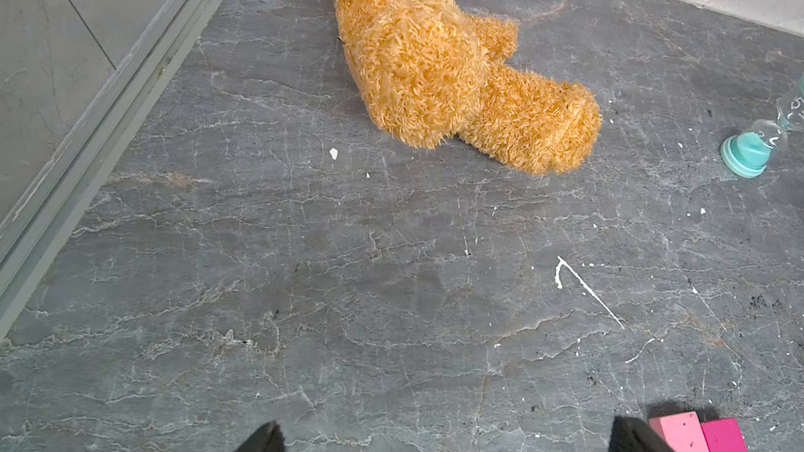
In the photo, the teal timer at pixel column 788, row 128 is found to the right of the gripper.
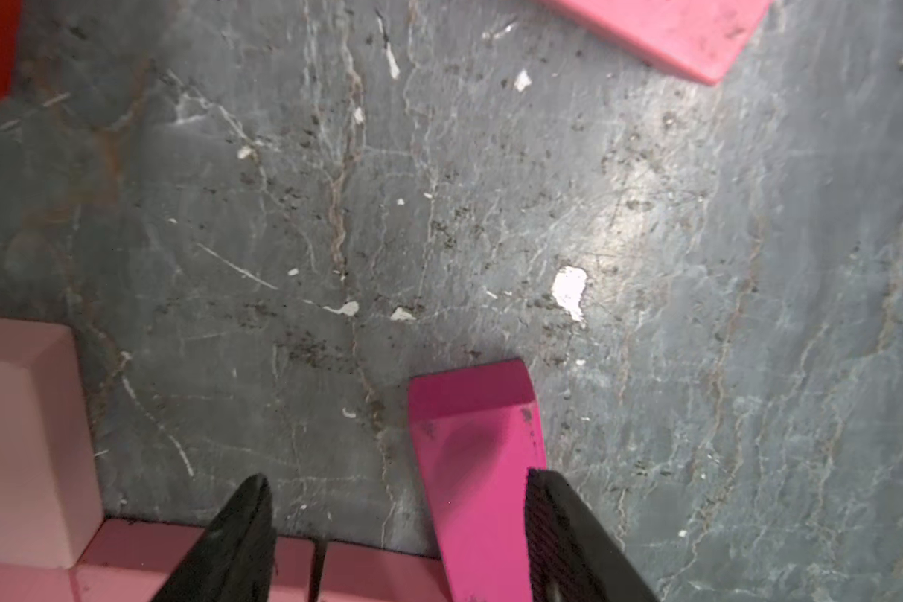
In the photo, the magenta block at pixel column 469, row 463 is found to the right of the gripper.
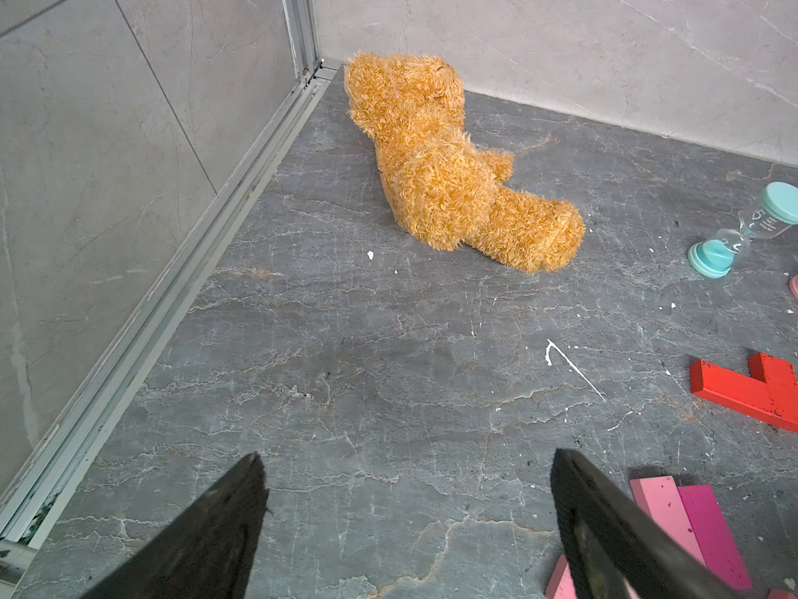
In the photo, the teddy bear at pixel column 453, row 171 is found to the right of the gripper.
